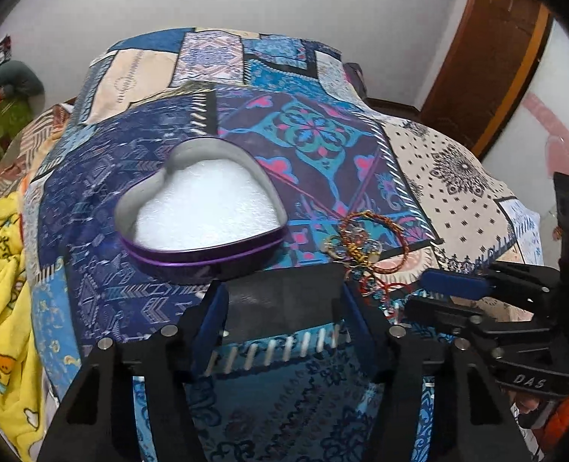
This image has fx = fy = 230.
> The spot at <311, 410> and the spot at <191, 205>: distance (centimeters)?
13.3 cm
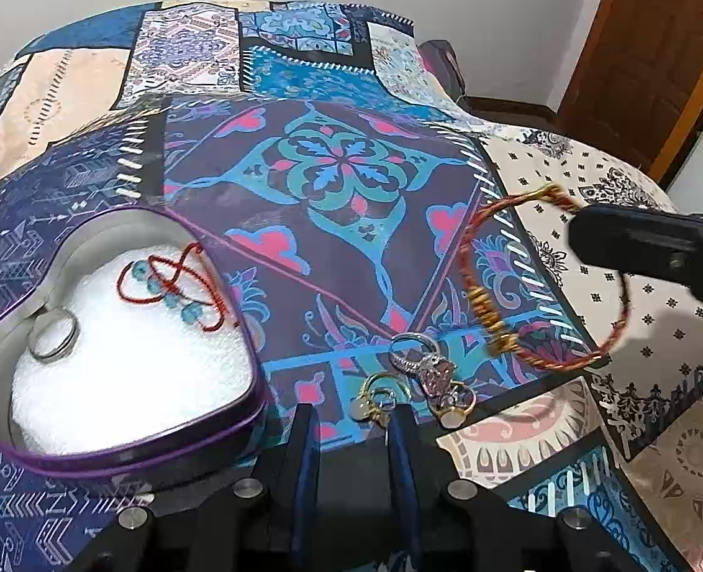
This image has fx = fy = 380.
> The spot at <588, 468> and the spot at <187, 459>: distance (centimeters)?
14.8 cm
